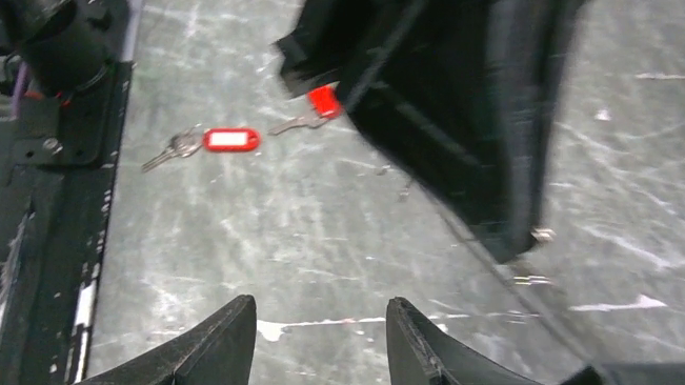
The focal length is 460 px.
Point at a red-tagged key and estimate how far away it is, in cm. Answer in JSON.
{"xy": [223, 139], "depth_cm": 39.1}
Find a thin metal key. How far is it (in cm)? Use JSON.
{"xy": [183, 146], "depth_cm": 39.2}
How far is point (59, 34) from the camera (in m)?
0.348
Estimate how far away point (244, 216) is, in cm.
36.8
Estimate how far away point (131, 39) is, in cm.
43.8
